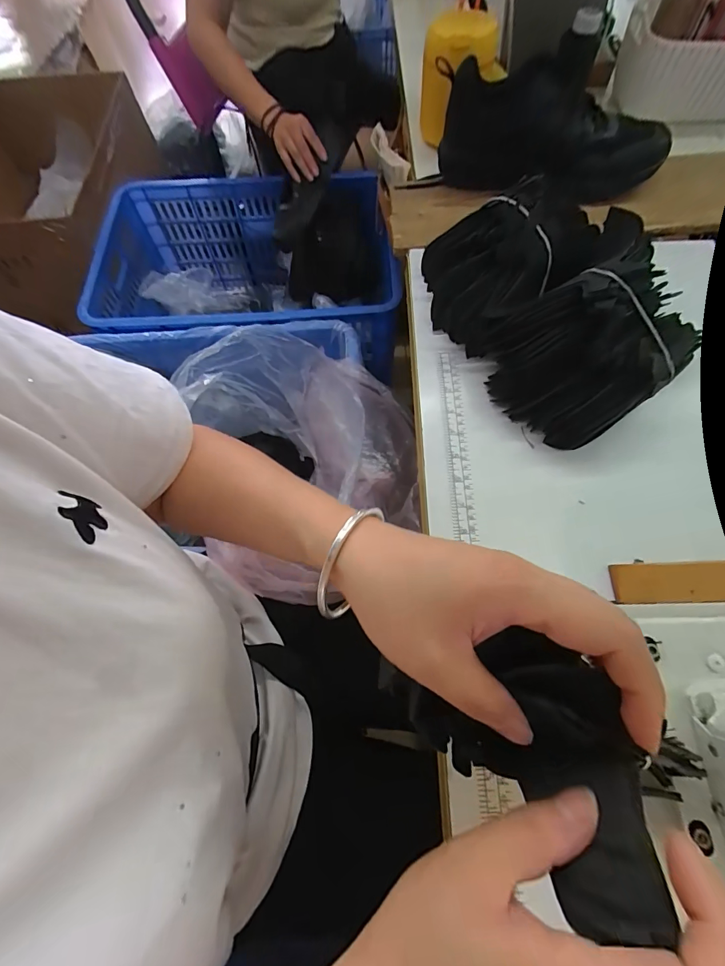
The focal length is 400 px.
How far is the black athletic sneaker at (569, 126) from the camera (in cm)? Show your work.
Edges: (439, 142), (672, 142)
Physical size across the view: about 28.7 cm
Size in the image = 672 - 439 = 233 px
Distance = focal length * physical size / size in the image = 400 * 28.7 / 233 = 49.3 cm
